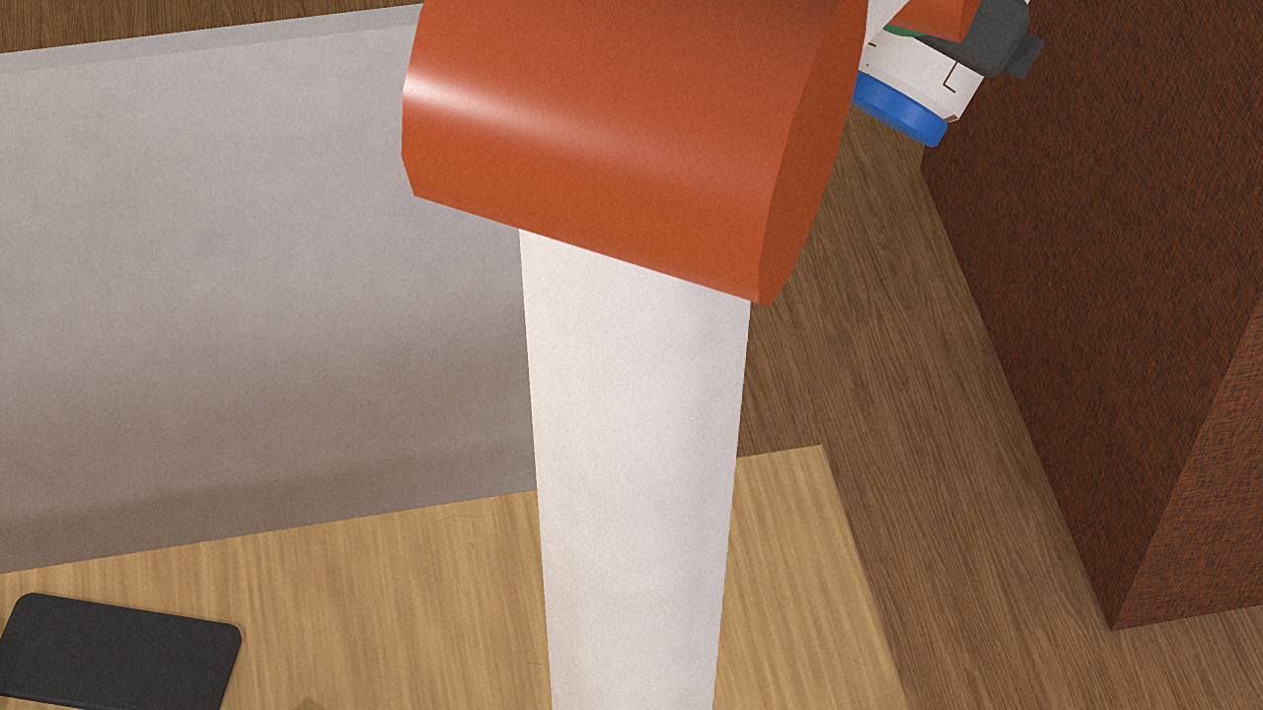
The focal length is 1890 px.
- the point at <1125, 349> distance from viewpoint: 1.85 m
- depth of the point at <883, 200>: 2.38 m
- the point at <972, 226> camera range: 2.25 m
